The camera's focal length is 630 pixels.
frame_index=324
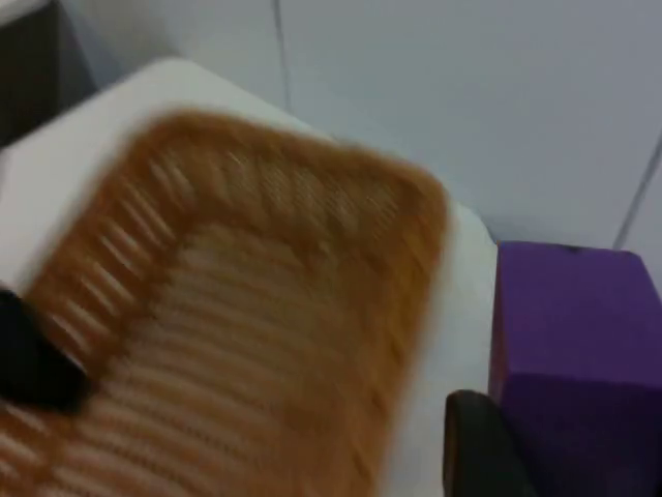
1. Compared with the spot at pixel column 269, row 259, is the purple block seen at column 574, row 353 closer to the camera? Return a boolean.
true
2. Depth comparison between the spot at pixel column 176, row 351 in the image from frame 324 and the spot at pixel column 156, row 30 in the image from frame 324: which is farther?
the spot at pixel column 156, row 30 in the image from frame 324
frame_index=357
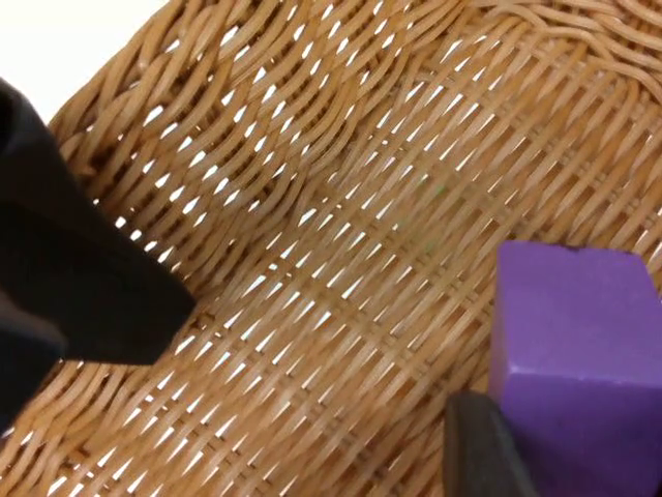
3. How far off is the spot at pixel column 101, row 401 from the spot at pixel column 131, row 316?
4.2 cm
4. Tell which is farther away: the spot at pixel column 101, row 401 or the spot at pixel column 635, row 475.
the spot at pixel column 101, row 401
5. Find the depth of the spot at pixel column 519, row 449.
11.3 cm
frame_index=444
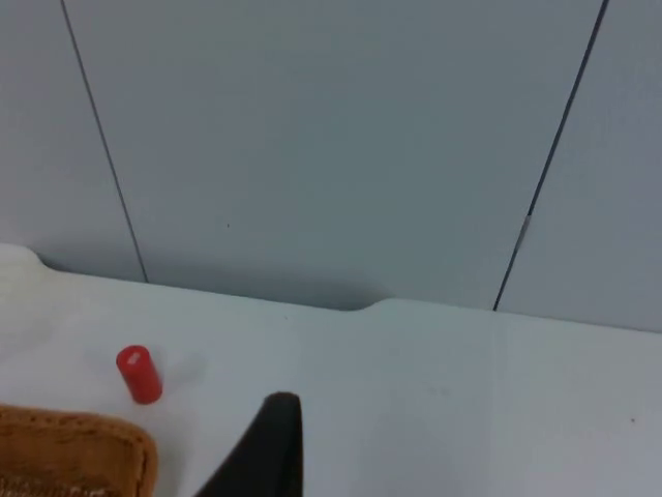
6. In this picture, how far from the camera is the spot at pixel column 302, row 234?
65.7 cm
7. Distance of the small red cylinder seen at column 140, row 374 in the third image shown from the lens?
57.2 cm
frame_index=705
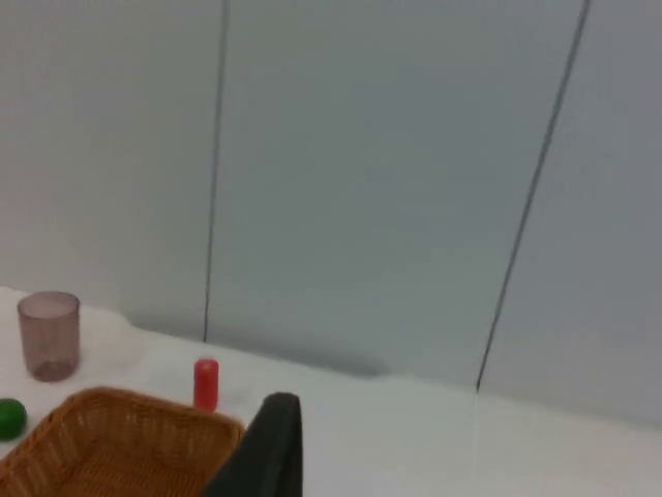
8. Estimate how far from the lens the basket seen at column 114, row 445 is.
68.7 cm
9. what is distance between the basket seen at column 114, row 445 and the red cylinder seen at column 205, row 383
12.0 cm
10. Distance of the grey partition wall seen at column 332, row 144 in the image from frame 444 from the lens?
55.8 cm
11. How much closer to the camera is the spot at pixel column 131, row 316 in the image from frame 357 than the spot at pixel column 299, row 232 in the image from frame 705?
68.3 cm
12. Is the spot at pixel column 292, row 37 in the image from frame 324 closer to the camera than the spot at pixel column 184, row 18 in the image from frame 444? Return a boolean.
false
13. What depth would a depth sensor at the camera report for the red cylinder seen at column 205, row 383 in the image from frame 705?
75.3 cm
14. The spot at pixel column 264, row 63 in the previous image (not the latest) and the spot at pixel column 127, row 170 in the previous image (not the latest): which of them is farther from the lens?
the spot at pixel column 127, row 170 in the previous image (not the latest)
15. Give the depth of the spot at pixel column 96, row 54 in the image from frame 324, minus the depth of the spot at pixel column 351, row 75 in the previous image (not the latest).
50.0 cm
